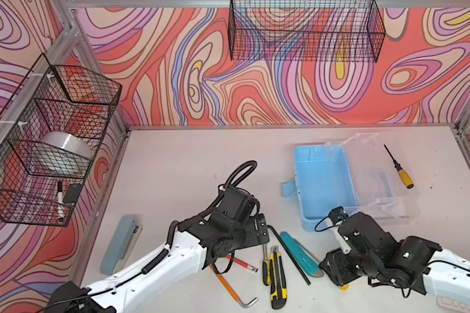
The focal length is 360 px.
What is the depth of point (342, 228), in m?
0.65
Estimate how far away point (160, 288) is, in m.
0.51
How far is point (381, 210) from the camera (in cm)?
92.7
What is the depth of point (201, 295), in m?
0.87
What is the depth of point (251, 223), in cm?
77.4
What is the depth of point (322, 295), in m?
0.87
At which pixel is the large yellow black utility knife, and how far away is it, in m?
(278, 295), 0.855 m
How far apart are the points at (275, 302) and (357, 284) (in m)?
0.21
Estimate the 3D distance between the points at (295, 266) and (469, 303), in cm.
46.0
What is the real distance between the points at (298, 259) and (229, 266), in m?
0.23
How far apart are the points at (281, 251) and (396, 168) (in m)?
0.39
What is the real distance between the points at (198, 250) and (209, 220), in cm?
10.8
